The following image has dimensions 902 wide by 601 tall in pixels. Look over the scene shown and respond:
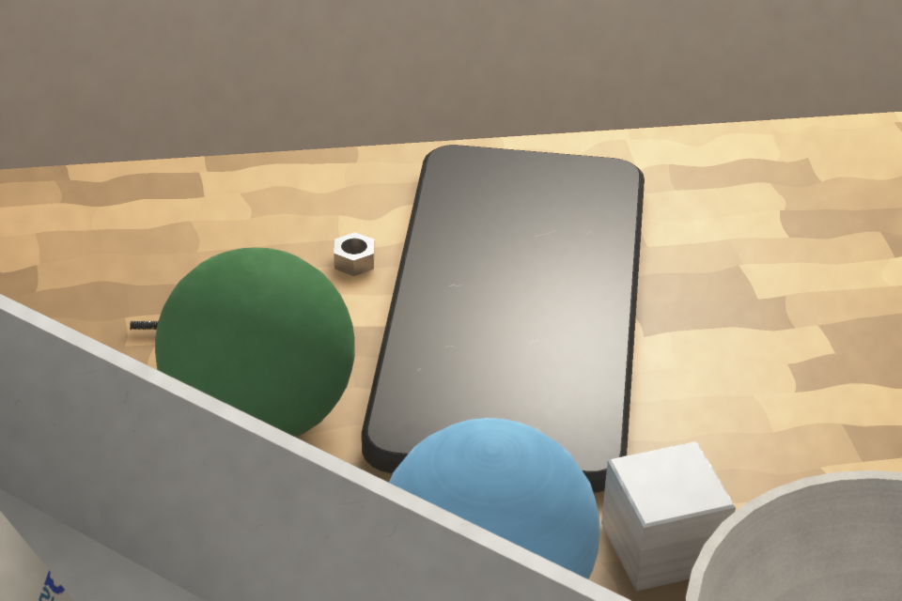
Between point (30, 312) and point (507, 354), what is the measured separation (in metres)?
0.154

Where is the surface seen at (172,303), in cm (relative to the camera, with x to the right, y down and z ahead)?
(-7.7, 0.1, 51.0)

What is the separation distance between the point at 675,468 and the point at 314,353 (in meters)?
0.103

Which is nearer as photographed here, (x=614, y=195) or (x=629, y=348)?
(x=629, y=348)

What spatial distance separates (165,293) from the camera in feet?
1.921

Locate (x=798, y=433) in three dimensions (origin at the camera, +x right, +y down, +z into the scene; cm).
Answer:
(10.2, 3.9, 54.1)

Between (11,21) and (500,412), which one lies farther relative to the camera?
(11,21)

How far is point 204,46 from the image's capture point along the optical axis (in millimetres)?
938

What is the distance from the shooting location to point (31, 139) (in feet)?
3.146

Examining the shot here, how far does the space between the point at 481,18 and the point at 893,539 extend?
521 millimetres

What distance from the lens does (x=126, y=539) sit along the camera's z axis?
0.489m

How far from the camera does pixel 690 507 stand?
48.1 cm

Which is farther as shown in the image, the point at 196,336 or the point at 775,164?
the point at 775,164

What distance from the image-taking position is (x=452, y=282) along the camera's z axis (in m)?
0.580

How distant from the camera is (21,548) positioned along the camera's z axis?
43.8 cm

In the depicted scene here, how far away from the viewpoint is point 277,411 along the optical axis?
0.502 m

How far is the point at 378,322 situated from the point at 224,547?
0.131 metres
